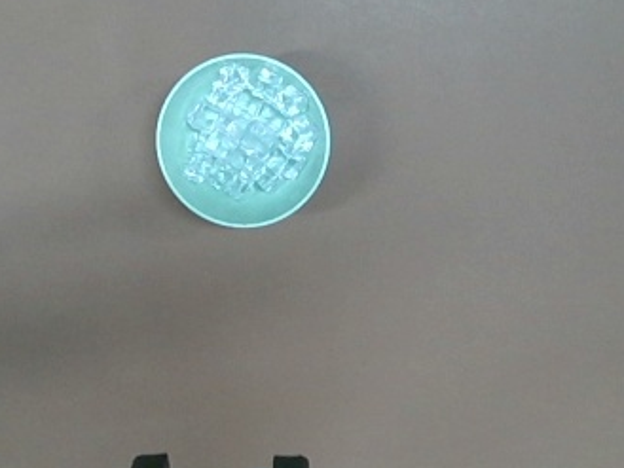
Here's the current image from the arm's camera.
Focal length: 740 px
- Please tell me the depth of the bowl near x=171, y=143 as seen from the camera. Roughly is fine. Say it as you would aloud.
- fifty-seven centimetres
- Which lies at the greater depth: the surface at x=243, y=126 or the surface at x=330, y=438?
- the surface at x=330, y=438
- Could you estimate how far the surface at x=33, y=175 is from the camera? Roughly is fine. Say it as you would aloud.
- sixty-two centimetres
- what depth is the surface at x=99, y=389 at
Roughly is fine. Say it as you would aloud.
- sixty-seven centimetres
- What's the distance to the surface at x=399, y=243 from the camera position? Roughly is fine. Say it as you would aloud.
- sixty-three centimetres
